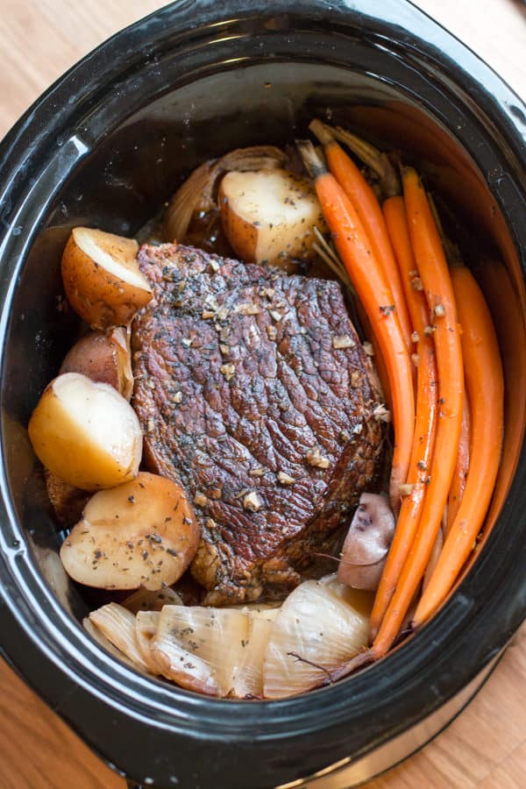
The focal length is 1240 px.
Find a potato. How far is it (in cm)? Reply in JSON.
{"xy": [132, 536], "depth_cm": 51.1}
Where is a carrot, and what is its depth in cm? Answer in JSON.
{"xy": [448, 402], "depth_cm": 52.8}
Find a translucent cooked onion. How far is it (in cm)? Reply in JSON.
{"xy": [311, 639], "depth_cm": 49.5}
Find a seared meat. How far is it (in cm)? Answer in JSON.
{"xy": [253, 413], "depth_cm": 53.3}
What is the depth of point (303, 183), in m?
0.575
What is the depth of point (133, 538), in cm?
51.1
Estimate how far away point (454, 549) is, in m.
0.495
